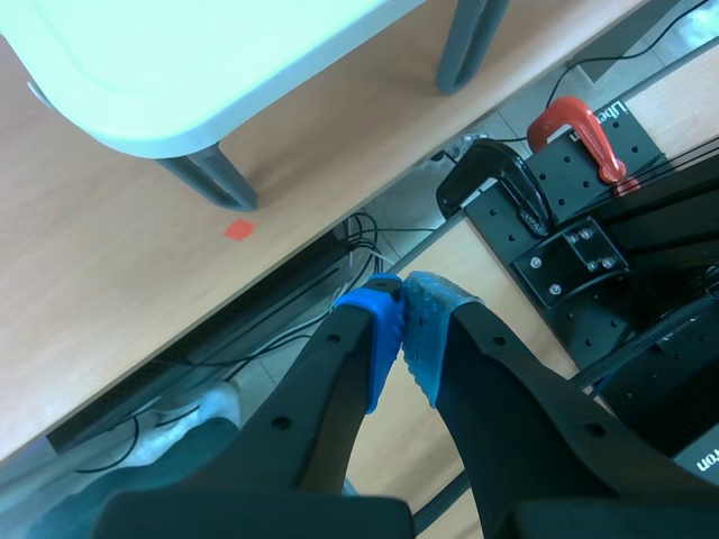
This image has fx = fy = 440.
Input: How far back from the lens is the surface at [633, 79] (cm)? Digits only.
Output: 115.4
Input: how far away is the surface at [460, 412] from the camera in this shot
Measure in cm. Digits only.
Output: 10.0
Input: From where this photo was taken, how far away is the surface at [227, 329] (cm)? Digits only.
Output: 57.7
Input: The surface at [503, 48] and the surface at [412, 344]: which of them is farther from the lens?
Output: surface at [503, 48]
